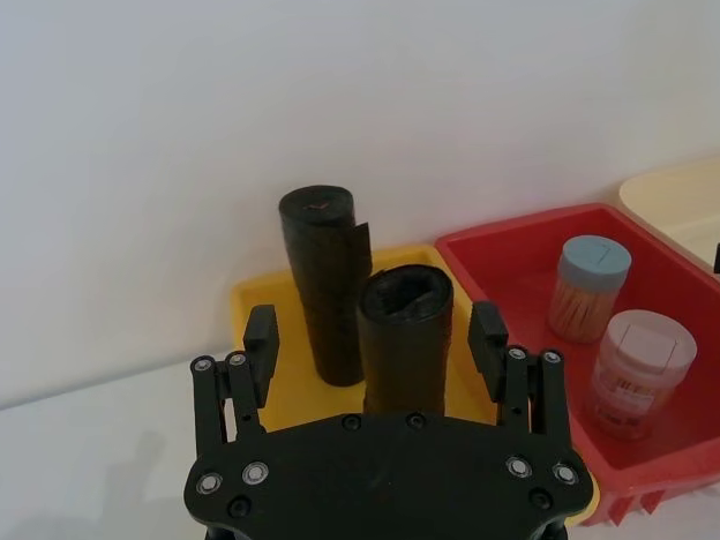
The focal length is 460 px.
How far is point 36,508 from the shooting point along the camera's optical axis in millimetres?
292

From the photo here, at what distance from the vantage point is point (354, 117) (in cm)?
33.0

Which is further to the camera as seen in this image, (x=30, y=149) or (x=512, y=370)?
(x=30, y=149)

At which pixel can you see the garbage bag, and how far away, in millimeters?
(406,339), 208 millimeters

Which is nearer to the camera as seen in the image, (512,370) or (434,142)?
(512,370)

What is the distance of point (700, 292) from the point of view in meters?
0.35

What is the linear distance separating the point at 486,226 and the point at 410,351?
25.2 cm

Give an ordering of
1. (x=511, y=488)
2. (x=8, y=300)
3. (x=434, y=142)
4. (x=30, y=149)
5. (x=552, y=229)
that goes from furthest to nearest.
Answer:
(x=552, y=229) > (x=434, y=142) > (x=8, y=300) > (x=30, y=149) > (x=511, y=488)

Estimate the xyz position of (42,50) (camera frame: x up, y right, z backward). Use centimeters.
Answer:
(11.9, -17.2, -24.3)

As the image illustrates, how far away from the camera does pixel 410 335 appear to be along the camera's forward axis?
20.7 centimetres

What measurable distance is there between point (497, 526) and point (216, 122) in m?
0.28

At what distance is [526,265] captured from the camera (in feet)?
1.49

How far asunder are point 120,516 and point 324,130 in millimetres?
290

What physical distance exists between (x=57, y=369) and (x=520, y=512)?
0.36 meters

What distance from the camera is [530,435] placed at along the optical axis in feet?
0.38

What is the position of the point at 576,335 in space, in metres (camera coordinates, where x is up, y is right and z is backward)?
(-0.056, 0.187, -0.390)

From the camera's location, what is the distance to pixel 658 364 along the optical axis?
27.1 centimetres

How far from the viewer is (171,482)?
304 mm
